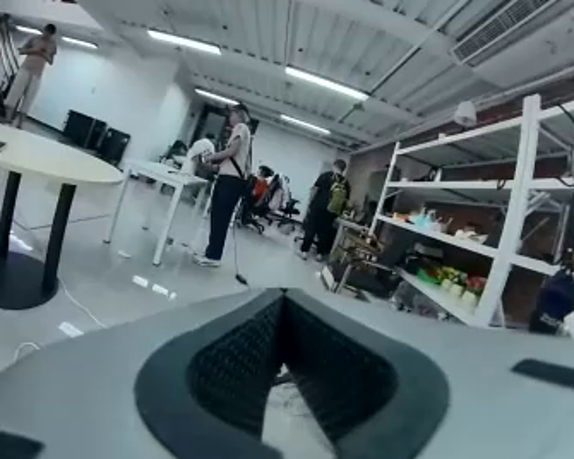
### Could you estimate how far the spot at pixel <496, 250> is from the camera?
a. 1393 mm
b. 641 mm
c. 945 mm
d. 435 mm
a

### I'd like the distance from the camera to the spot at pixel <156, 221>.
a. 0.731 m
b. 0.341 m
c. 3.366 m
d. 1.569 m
c

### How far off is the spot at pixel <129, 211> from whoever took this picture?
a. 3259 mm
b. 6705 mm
a

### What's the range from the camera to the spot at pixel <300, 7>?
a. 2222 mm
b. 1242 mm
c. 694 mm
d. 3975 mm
a

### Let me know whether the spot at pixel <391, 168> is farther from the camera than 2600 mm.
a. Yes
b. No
a

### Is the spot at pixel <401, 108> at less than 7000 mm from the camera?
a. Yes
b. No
a

